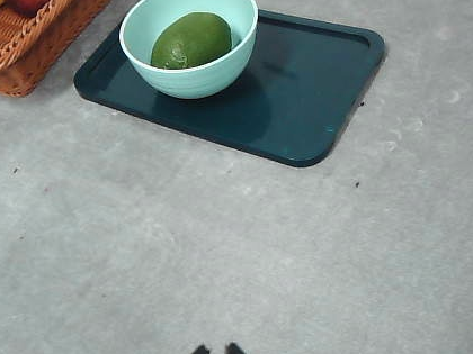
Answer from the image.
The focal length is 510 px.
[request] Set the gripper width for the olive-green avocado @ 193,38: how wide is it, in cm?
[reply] My estimate is 6.6 cm.
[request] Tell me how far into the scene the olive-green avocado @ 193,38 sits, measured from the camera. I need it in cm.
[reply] Estimated at 43.3 cm.
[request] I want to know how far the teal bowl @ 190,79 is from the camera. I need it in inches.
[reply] Somewhere near 16.3 in.
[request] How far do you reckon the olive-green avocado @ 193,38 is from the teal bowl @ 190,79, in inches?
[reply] Approximately 1.7 in.
